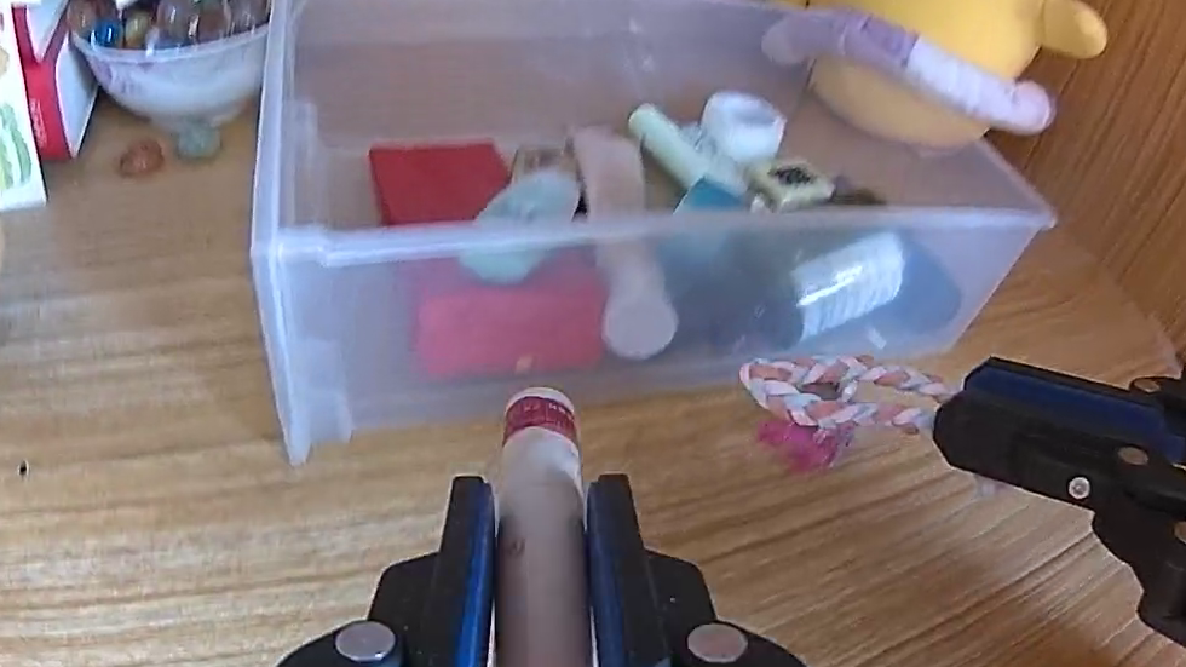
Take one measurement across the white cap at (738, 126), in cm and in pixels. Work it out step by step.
Actual size ≈ 3.8 cm
Edge pixels: (704, 109), (780, 147)
Size in pixels = √((780 − 704)² + (147 − 109)²) = 85 px
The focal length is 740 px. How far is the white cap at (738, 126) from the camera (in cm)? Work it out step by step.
Depth = focal length × actual size ÷ size in pixels = 740 × 3.8 ÷ 85 = 33.1 cm
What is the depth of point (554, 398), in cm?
15.2
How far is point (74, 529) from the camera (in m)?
0.167
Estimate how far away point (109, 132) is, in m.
0.290
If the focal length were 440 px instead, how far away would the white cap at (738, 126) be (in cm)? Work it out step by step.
Depth = focal length × actual size ÷ size in pixels = 440 × 3.8 ÷ 85 = 19.7 cm
